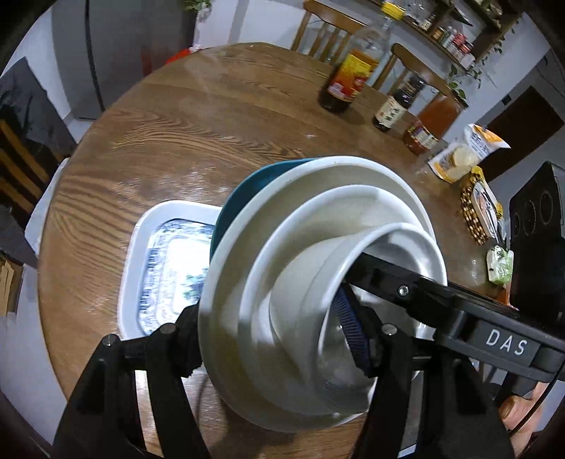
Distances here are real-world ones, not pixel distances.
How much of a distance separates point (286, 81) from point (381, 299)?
16.58 inches

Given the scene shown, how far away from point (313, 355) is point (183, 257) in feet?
0.504

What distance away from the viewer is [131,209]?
189 millimetres

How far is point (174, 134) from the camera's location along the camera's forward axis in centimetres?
23.7

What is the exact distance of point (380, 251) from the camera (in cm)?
11.4

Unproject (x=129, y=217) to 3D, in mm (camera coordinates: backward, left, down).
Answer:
(-185, 162, -15)

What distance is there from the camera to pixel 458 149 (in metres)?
0.339

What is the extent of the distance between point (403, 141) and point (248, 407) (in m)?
0.531

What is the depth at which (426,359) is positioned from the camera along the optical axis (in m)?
0.060

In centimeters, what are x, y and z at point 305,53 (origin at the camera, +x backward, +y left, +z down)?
(-90.8, -12.5, -99.3)

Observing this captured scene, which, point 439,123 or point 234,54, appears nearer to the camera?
point 439,123

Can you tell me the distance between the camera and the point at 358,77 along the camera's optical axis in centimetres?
27.3

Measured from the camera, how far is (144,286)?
0.530 feet

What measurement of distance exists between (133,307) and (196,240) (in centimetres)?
8.8

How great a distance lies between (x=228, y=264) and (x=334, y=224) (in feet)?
0.176

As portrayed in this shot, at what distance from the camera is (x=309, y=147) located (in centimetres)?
29.9

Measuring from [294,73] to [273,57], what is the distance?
88 millimetres

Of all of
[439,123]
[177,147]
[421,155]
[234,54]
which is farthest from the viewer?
[421,155]

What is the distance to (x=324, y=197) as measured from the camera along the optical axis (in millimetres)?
89

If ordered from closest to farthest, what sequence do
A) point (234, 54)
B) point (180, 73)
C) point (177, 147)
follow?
point (177, 147)
point (180, 73)
point (234, 54)

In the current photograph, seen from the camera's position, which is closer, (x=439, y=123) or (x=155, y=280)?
(x=155, y=280)

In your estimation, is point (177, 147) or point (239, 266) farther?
point (177, 147)

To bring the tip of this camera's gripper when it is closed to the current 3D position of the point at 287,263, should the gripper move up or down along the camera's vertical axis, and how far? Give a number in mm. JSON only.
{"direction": "up", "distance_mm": 21}

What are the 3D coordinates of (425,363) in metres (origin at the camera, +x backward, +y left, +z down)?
(-0.060, -0.057, 0.053)

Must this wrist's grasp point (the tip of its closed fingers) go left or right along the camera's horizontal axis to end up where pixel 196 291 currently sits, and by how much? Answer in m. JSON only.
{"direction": "left", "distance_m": 0.078}

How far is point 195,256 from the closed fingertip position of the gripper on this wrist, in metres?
0.100

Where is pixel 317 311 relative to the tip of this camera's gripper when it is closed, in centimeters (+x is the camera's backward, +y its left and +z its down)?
(5.8, -1.2, -0.6)
